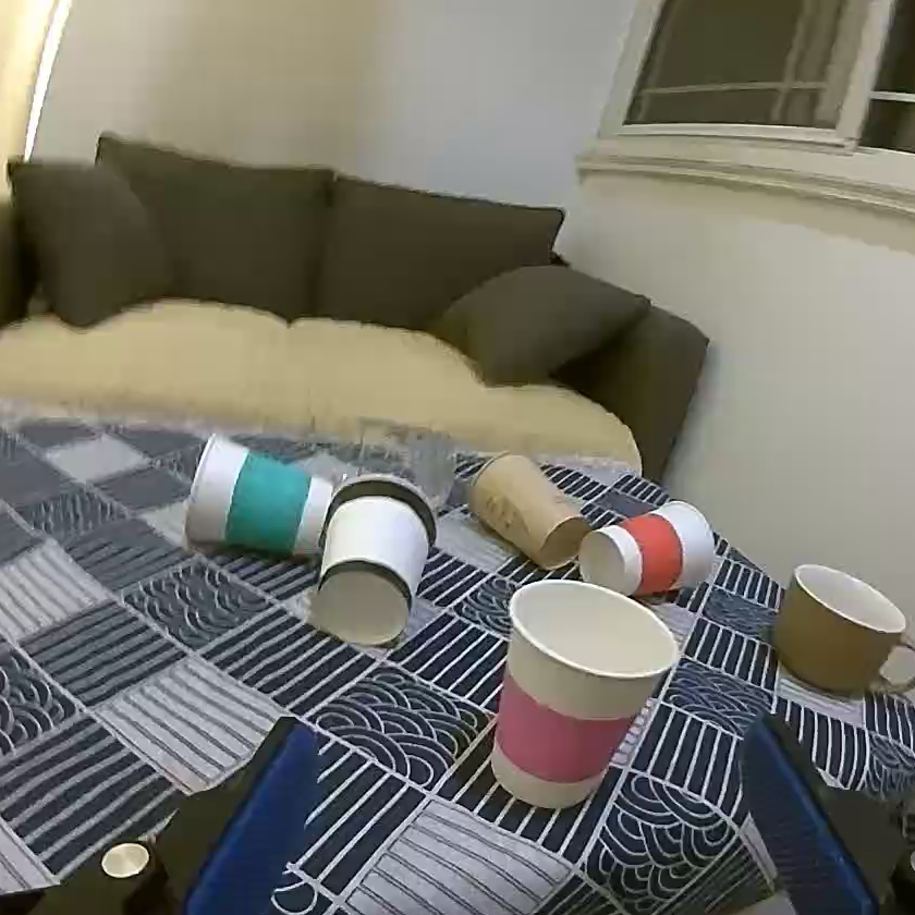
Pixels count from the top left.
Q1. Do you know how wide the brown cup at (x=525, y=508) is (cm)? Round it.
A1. 6 centimetres

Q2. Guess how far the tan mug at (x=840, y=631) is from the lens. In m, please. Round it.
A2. 0.45 metres

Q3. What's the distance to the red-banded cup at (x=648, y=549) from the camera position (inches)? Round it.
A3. 20 inches

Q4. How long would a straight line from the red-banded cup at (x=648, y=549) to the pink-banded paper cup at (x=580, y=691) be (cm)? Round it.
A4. 25 centimetres

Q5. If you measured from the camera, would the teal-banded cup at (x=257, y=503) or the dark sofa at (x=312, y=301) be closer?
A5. the teal-banded cup

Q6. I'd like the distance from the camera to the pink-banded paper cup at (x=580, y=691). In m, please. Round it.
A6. 0.27 metres

